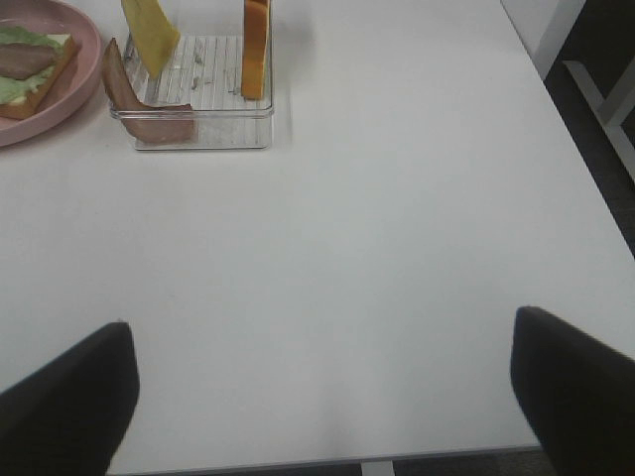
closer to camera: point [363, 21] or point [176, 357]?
Point [176, 357].
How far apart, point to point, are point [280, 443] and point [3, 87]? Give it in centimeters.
38.4 cm.
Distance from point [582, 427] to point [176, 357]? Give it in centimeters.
28.8 cm.
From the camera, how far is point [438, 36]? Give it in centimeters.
56.2 cm.
